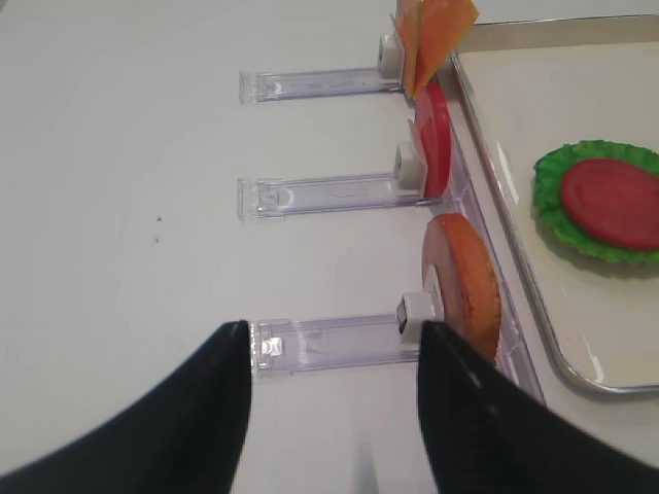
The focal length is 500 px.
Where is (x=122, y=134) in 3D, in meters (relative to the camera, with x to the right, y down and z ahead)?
(-0.188, -0.081, 0.456)

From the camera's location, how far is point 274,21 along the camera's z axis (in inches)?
21.86

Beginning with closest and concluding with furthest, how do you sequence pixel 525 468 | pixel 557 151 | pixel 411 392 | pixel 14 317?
1. pixel 525 468
2. pixel 411 392
3. pixel 14 317
4. pixel 557 151

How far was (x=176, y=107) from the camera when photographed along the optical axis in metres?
0.48

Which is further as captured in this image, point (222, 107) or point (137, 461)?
point (222, 107)

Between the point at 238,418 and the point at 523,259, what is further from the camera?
the point at 523,259

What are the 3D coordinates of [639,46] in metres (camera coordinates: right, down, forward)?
(0.304, -0.174, 0.499)

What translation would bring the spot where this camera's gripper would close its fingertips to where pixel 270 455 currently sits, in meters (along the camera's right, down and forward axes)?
(-0.036, 0.105, 0.171)

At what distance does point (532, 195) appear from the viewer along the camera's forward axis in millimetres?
402

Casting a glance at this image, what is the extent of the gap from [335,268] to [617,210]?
0.661 feet

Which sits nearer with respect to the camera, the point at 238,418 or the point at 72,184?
the point at 238,418

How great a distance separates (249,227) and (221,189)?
0.05m

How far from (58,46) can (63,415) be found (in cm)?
40.3

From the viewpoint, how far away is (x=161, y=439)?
0.07m

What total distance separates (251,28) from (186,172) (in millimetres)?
212

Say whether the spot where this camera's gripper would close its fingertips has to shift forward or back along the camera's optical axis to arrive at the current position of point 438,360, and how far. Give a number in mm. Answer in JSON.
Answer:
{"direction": "back", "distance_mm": 22}

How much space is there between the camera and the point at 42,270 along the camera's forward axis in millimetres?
372

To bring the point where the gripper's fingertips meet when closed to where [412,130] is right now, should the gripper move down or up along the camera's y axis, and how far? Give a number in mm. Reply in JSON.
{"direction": "up", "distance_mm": 99}

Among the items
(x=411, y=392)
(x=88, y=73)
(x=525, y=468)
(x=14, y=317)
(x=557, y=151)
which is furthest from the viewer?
(x=88, y=73)

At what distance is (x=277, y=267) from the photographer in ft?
1.21

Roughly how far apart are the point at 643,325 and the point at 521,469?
1.078ft

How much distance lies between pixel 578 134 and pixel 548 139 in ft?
0.09

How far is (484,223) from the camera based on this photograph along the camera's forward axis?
15.25 inches

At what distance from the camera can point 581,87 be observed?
471mm

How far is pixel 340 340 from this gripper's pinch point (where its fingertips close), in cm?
21.7

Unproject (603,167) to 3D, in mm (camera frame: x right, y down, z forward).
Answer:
(205, -43, 382)

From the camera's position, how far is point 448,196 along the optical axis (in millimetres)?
406
